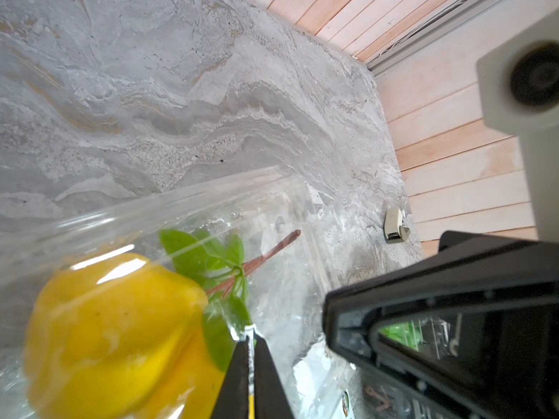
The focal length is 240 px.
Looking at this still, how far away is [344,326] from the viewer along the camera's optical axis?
86 mm

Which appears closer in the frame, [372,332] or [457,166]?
[372,332]

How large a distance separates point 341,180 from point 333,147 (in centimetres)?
4.6

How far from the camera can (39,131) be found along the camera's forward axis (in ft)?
0.355

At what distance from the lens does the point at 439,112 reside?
616 mm

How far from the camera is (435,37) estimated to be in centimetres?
57.5

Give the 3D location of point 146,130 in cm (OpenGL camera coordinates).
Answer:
(-8.8, 4.9, -15.1)

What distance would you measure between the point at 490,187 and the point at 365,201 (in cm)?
38.1

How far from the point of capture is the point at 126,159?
0.138 meters

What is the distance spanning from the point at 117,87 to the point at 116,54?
22 millimetres

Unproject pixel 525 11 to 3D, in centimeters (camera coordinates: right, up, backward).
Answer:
(45.6, 34.7, -51.8)

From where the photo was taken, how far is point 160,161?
154 millimetres

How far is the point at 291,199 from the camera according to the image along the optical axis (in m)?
0.254

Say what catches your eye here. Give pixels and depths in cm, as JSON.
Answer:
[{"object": "yellow fruit box", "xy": [174, 201], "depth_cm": 15.6}]

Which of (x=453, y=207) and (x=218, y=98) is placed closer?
(x=218, y=98)

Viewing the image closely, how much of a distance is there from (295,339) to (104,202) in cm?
18.4

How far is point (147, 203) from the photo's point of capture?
0.142 m

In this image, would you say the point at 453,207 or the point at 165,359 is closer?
the point at 165,359
